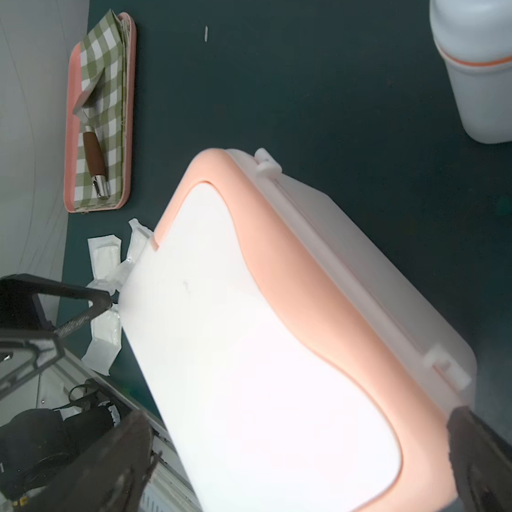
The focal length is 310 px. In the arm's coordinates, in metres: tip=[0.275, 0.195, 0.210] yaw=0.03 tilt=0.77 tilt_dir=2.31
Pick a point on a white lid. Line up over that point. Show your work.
White lid: pixel (490, 24)
Spot straight below the gripper: (350, 388)
Error right in the image ~ 0.058 m
Error up in the image ~ 0.133 m
Image right, in the arm's axes = (cos(yaw), sin(yaw)) = (cos(0.03), sin(0.03)) = (1.000, 0.030)
Image up, in the arm's axes = (-sin(yaw), cos(yaw)) = (-0.030, 1.000)
Move = error right * image right + error up * image up = 0.058 * (1.000, 0.030) + 0.133 * (-0.030, 1.000) = (0.054, 0.135) m
Goal = tip + move = (0.275, 0.195) + (0.054, 0.135) = (0.329, 0.330) m
Distance to move = sqrt(0.054**2 + 0.135**2) = 0.145 m
Already lined up (within 0.02 m)? 0.145 >= 0.02, so no
